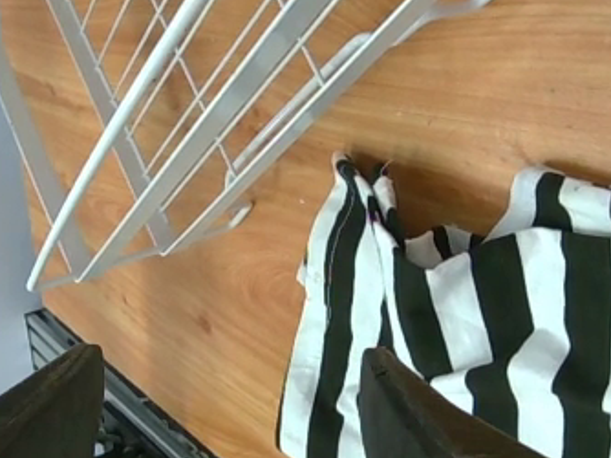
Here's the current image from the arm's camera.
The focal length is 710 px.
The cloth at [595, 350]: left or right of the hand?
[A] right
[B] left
A

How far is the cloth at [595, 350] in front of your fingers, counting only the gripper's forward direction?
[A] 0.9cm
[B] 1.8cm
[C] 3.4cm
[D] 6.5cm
D

